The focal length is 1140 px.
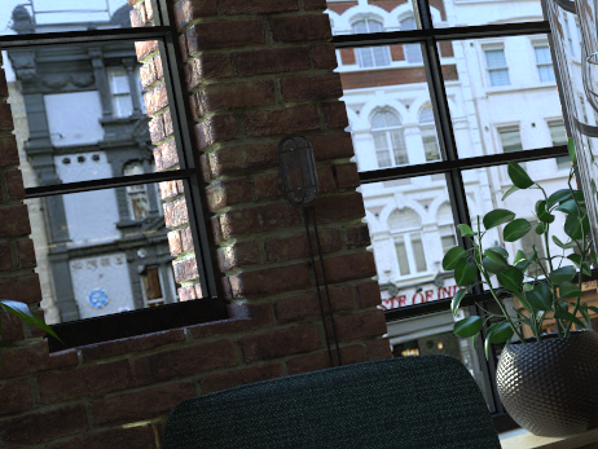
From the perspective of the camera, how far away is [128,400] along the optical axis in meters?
2.16

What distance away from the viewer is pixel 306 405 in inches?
81.7

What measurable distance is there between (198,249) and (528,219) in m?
1.01

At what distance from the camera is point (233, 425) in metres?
2.07

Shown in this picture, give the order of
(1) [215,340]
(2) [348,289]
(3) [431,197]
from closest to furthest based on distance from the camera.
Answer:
1. (1) [215,340]
2. (2) [348,289]
3. (3) [431,197]

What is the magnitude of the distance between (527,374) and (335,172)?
2.15 ft

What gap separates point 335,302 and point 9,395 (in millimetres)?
703

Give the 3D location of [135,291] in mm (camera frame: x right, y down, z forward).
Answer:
(-338, 139, 2345)

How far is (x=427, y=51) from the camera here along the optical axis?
294 centimetres

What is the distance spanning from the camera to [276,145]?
2.37 metres

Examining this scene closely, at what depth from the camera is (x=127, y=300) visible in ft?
7.66

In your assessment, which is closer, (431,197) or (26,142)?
(26,142)

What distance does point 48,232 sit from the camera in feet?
7.48

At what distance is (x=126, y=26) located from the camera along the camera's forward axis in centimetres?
241

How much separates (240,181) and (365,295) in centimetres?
37

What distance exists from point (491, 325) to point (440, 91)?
2.00ft

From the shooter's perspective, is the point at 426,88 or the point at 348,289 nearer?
the point at 348,289

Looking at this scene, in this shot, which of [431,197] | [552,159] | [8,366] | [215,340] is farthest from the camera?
[552,159]

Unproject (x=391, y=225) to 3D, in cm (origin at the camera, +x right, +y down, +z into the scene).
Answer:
(23, 0, 282)

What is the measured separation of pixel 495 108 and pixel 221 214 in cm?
99

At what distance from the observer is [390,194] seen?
2830 millimetres

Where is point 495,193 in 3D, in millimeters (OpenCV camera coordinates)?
(508, -81, 2976)
